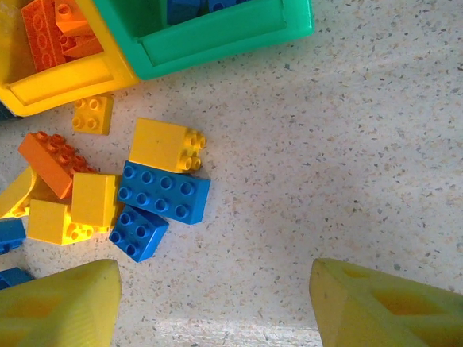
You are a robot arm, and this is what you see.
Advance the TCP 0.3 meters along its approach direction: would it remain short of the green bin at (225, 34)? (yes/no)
no
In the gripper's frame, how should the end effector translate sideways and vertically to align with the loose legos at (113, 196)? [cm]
Move the gripper 7.4 centimeters left and 5.5 centimeters down.
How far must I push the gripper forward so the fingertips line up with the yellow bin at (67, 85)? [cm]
16.5 centimeters or so.
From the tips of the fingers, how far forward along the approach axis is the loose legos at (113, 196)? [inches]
Approx. 5.0 inches.
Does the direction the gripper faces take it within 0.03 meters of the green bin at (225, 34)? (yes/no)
no
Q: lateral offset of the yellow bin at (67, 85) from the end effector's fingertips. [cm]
Around 11.0 centimeters left.
